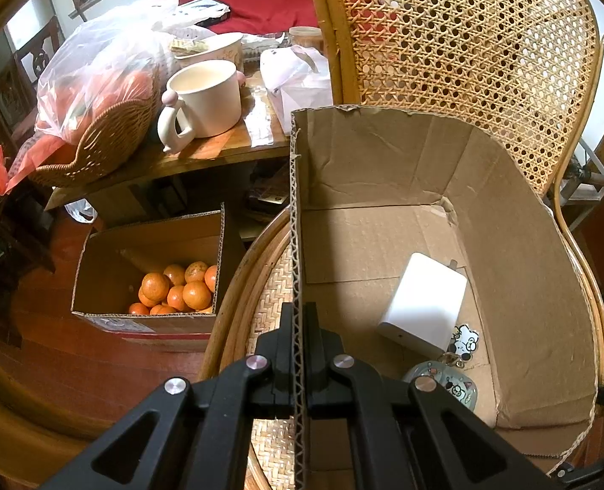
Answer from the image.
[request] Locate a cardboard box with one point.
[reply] (387, 187)
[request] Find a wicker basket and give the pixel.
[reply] (103, 136)
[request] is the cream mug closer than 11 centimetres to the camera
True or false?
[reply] false
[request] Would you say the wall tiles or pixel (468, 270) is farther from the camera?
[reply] not in this picture
